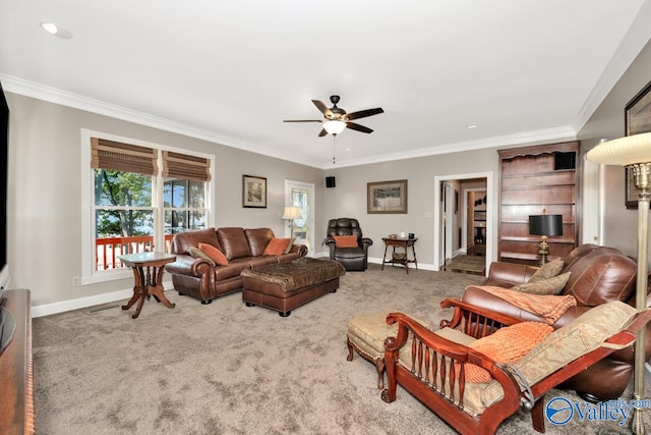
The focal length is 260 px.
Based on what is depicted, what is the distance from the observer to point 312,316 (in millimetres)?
3070

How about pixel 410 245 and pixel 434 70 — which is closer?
pixel 434 70

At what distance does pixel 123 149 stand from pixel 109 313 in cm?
215

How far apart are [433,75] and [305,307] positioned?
9.86ft

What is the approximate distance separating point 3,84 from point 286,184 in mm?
4278

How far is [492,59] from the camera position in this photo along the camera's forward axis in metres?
2.43

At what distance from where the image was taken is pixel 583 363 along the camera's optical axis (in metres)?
1.01

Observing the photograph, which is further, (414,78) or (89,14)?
(414,78)

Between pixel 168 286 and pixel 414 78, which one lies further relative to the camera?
pixel 168 286

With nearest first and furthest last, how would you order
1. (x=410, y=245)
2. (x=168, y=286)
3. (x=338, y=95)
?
(x=338, y=95) → (x=168, y=286) → (x=410, y=245)

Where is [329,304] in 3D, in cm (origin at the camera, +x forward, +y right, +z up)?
(348, 5, -114)

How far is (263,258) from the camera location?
437 centimetres

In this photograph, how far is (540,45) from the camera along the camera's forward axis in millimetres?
2221

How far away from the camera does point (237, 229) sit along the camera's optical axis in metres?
4.71

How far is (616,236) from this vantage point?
8.56 ft

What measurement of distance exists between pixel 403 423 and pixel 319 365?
0.75 meters

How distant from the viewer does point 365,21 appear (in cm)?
195

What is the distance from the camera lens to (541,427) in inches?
56.9

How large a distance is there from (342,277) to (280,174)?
2753mm

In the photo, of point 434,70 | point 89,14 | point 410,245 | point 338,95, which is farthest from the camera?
point 410,245

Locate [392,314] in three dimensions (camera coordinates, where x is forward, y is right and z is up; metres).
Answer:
(1.67, 0.42, -0.61)

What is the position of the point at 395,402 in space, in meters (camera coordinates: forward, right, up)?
(1.67, 0.44, -1.18)

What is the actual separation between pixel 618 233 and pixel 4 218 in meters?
5.15
